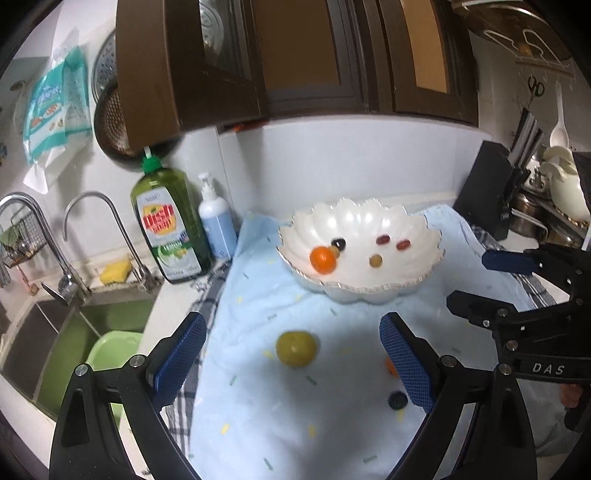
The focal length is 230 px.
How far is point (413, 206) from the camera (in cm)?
50.9
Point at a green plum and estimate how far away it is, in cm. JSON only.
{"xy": [296, 348], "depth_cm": 23.4}
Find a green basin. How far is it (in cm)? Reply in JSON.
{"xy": [114, 350], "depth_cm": 44.1}
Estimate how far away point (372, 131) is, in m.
0.414
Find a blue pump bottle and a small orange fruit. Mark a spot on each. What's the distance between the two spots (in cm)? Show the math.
Blue pump bottle: at (218, 221), depth ≈ 40.4 cm
Small orange fruit: at (323, 259), depth ≈ 35.9 cm
Gap across the image ≈ 19.8 cm
Depth gap = 40.4 - 35.9 = 4.5 cm
Total distance = sqrt(gap across the image^2 + depth gap^2) = sqrt(19.8^2 + 4.5^2) = 20.3 cm
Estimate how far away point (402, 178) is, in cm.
48.4
